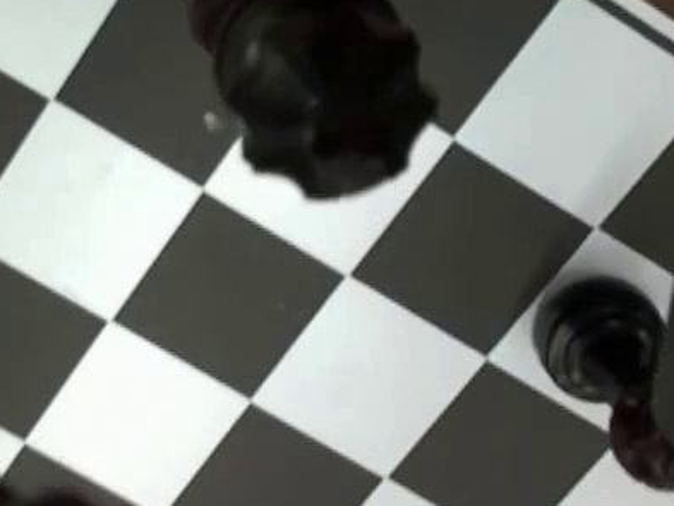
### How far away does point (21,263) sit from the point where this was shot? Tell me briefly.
Around 28.2 centimeters.

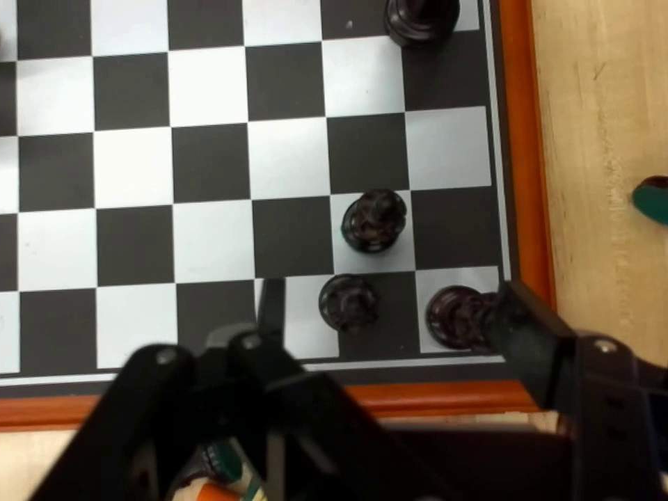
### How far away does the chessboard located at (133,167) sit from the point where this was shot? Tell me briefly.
Around 25.5 centimeters.

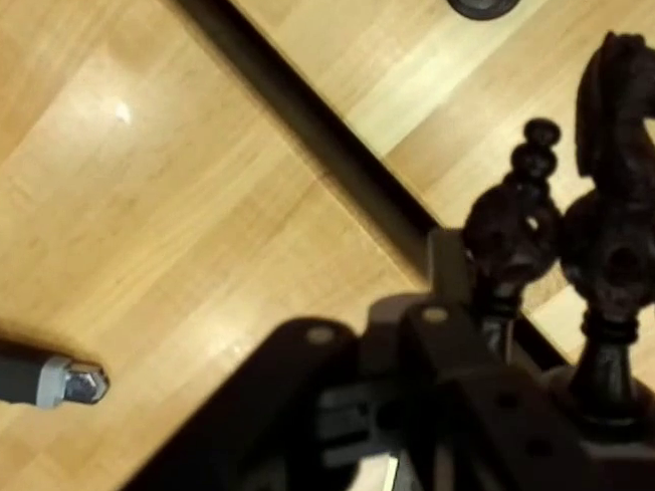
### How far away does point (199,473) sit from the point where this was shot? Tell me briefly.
Around 9.2 centimeters.

